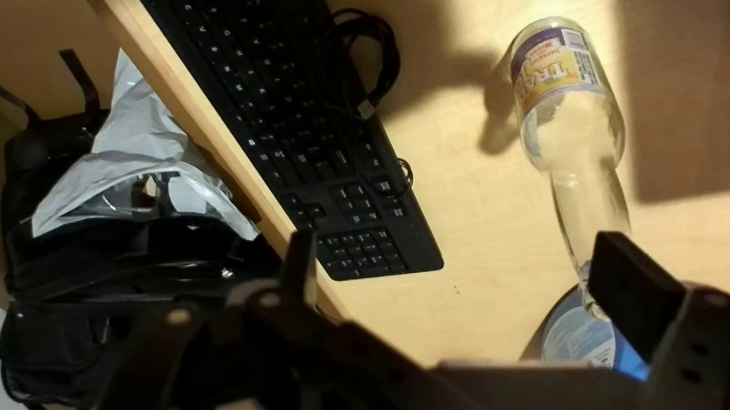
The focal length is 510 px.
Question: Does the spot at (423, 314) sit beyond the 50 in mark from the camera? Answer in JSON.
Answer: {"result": false}

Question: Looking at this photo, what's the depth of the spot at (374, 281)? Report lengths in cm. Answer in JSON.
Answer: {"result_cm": 64.1}

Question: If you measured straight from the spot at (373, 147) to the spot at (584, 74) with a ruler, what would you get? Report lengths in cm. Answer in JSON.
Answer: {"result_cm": 19.1}

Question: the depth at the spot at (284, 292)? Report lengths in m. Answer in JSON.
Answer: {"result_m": 0.119}

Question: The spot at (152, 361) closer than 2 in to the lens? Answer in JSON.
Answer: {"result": false}

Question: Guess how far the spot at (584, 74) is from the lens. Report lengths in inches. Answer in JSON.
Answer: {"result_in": 12.7}

